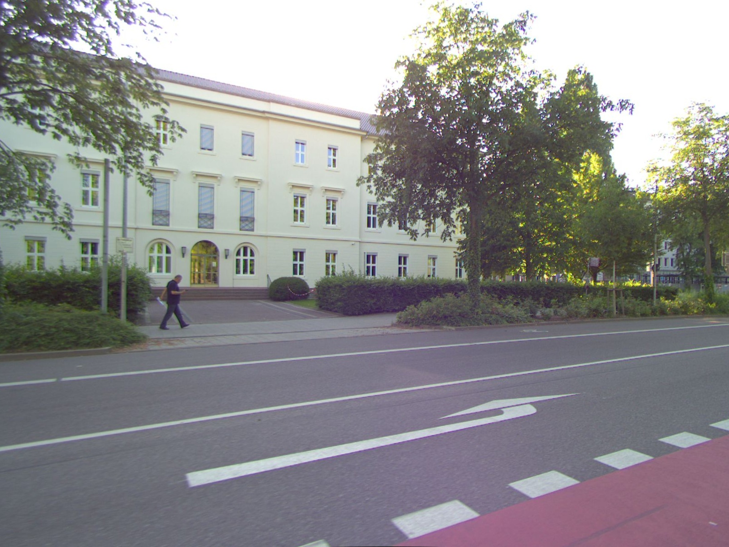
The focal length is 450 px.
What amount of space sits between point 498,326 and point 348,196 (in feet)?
78.0

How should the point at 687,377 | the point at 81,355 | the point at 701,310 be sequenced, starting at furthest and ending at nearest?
the point at 701,310 → the point at 81,355 → the point at 687,377

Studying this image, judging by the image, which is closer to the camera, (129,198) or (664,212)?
(664,212)

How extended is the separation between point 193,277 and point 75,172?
9.09m

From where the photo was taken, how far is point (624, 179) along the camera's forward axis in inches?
1295

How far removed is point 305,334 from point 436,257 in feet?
95.1

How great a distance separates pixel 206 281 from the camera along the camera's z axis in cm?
3198

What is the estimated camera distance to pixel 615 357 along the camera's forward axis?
835 centimetres

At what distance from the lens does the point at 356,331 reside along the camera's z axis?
44.2ft

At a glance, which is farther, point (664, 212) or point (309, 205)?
point (309, 205)

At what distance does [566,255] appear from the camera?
92.1 feet

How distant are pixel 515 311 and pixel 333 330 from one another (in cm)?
775

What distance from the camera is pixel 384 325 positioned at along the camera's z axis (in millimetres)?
15115

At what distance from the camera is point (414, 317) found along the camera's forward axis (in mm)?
16007

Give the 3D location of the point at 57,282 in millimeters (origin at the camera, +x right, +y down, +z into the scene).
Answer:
(-9724, 294, 14780)

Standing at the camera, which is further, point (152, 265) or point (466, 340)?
point (152, 265)

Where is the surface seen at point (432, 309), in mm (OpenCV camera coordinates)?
(2382, 1193, 15514)

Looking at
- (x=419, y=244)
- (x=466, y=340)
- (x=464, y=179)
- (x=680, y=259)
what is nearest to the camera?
(x=466, y=340)

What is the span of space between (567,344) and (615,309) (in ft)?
43.9

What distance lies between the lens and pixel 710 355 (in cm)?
861

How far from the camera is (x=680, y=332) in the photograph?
42.0 feet

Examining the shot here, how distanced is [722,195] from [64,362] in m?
27.8

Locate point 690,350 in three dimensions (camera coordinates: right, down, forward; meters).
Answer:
(6.98, 1.59, 9.25)
